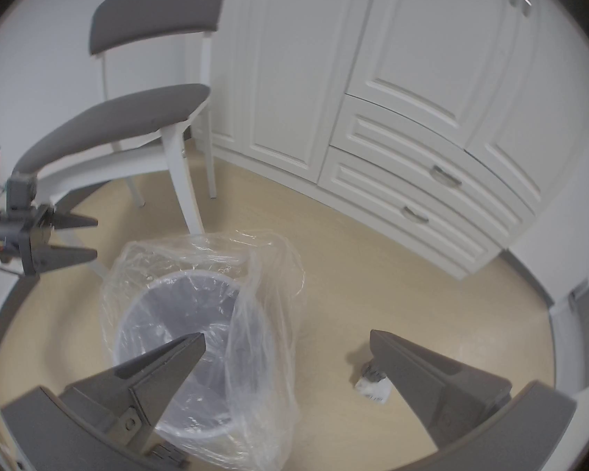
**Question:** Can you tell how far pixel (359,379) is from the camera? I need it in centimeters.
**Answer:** 34.2

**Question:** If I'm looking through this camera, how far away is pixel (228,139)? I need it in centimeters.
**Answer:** 79.7

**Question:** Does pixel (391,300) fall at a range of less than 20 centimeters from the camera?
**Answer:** no

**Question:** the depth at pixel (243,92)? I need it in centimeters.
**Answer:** 60.1

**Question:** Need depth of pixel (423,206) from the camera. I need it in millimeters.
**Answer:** 563

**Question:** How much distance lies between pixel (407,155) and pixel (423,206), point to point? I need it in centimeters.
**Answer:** 19.3

